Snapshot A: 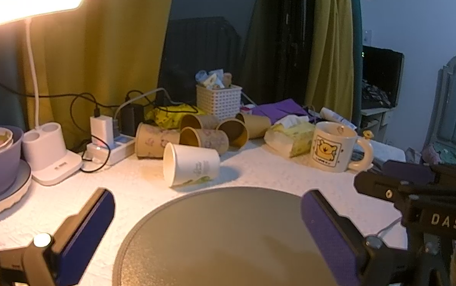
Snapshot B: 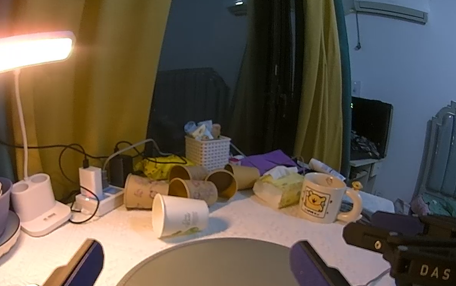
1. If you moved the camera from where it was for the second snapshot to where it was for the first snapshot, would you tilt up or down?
Down.
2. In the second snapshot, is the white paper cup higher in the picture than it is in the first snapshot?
No.
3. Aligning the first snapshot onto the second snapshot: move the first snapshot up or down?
Down.
